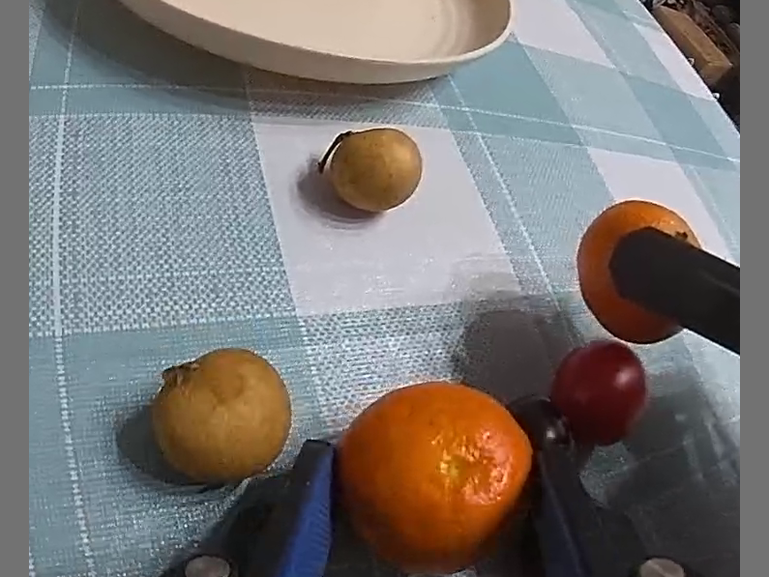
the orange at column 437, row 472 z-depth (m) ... 0.106
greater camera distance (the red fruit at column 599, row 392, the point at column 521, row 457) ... red fruit at column 599, row 392
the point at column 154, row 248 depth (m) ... 0.147
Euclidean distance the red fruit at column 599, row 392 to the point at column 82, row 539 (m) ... 0.131
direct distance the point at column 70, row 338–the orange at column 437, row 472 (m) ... 0.089
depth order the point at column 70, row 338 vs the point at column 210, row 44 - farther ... point at column 210, row 44
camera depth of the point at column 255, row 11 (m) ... 0.209
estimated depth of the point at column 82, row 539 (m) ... 0.105
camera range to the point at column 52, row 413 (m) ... 0.116
